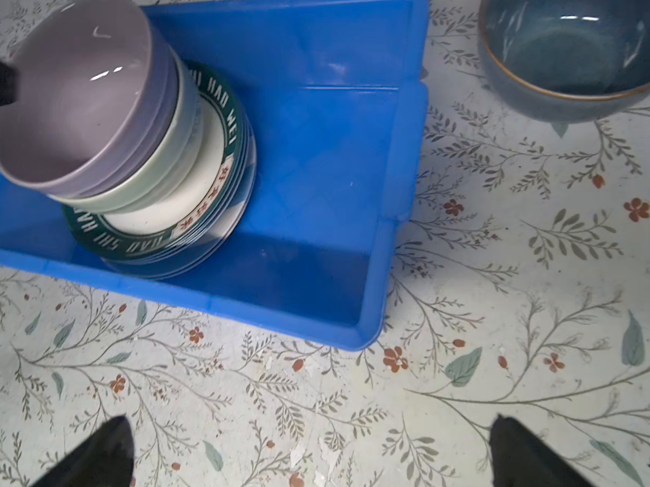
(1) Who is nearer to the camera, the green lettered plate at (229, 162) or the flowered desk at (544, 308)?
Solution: the flowered desk
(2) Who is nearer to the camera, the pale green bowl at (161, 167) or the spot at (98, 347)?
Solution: the pale green bowl at (161, 167)
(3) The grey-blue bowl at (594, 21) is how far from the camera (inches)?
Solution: ~12.0 inches
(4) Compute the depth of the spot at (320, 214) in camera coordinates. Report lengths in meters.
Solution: ~0.330 meters
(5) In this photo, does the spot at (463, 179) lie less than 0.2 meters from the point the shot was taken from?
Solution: no
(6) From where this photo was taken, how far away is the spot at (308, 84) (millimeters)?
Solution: ~365 millimeters
